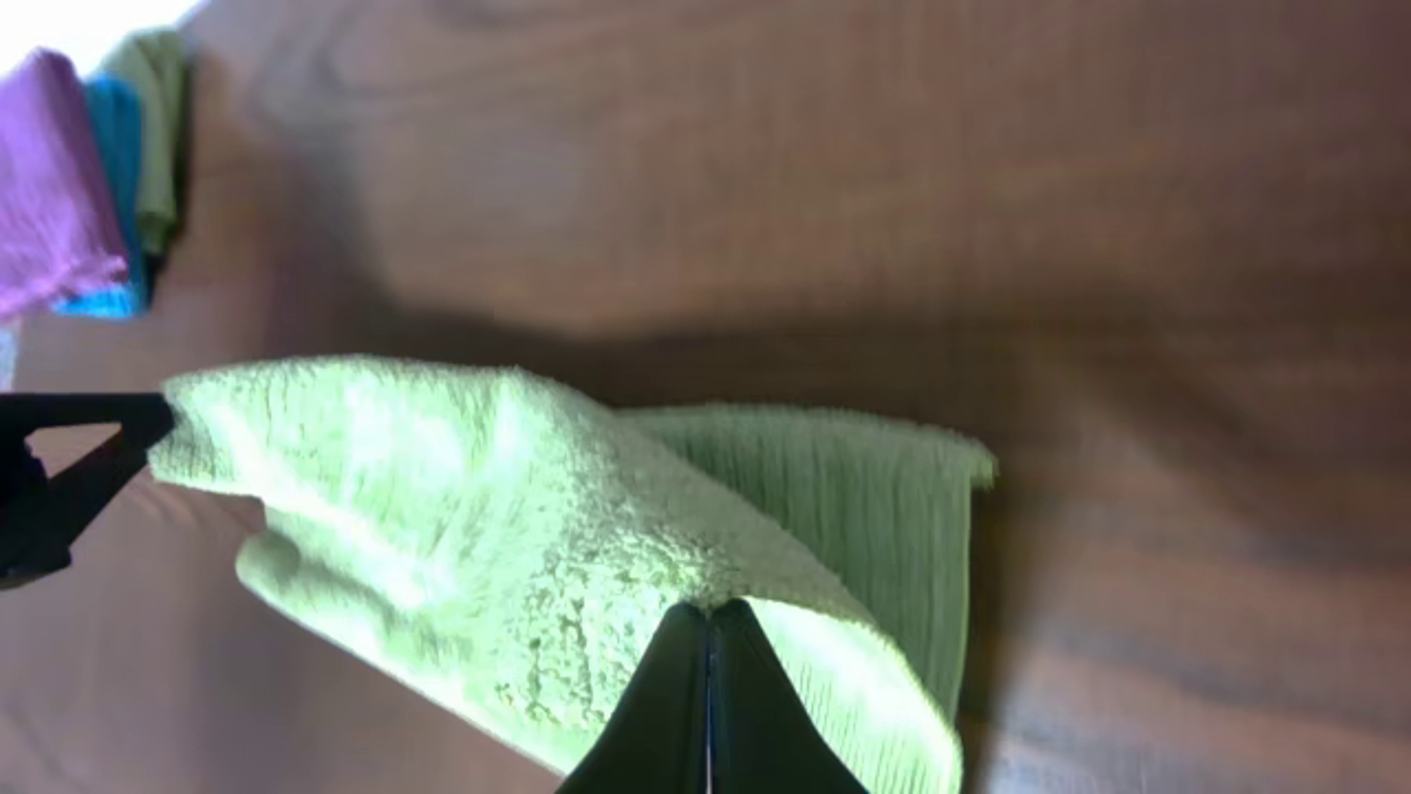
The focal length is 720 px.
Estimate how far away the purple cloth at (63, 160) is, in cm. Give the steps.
Actual size ~ 14.2 cm
Edges: (63, 58), (63, 296)
Apparent size = 296 - 58 = 238 px
Depth = focal length * actual size / apparent size = 720 * 14.2 / 238 = 43.0 cm
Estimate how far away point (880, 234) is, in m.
0.173
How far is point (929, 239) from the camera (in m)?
0.166
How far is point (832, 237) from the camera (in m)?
0.180
